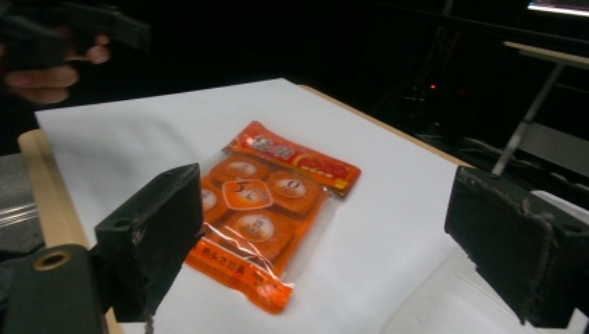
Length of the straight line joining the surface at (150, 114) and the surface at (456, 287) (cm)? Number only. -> 50.9
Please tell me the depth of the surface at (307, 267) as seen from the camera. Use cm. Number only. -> 29.3
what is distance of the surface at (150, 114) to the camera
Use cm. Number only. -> 52.0
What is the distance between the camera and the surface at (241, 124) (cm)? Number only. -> 53.0
